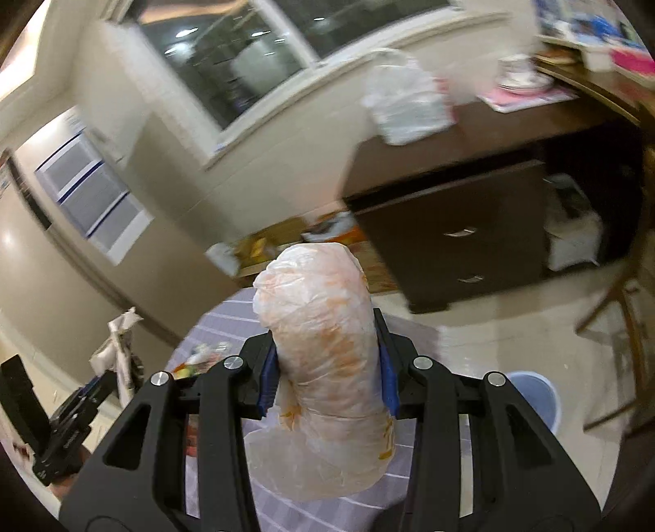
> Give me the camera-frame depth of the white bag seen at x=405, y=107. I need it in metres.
0.634 metres
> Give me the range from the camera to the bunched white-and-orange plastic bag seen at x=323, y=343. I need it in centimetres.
8.2 centimetres
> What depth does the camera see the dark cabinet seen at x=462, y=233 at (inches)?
26.3 inches
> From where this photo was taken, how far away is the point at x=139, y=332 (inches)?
32.0 inches
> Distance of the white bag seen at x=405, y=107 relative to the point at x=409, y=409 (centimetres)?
77.0 centimetres
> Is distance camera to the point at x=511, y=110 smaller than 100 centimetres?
yes
